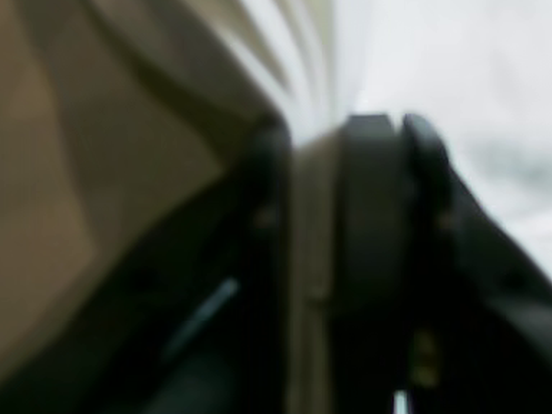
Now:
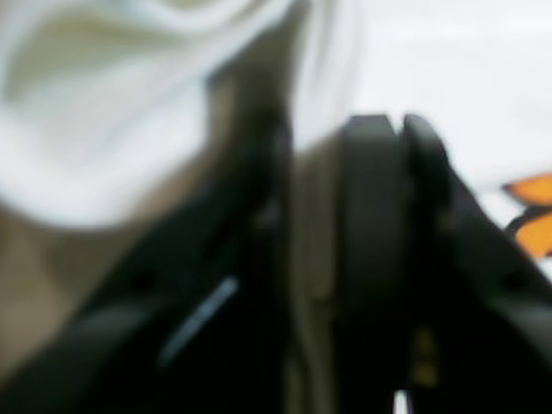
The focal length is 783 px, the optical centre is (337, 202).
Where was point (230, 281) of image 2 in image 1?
on the gripper
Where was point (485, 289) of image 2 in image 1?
on the gripper
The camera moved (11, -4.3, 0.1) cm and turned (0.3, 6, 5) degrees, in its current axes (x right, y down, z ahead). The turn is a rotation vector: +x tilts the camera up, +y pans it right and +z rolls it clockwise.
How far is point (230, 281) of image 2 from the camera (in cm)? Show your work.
In image 1: it moves with the camera, so can't triangulate
Estimated depth ≈ 8.8 cm
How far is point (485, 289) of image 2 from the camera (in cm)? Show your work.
In image 1: it moves with the camera, so can't triangulate
Estimated depth ≈ 8.4 cm
